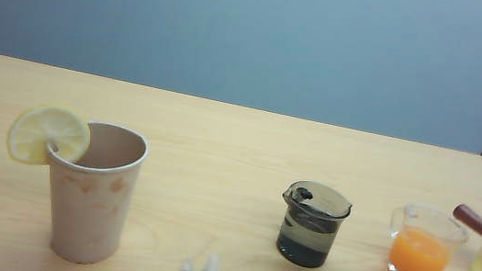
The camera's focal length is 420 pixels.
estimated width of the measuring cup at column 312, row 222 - 4.8 cm
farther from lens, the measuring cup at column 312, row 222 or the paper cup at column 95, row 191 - The measuring cup
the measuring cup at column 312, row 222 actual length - 8.0 cm
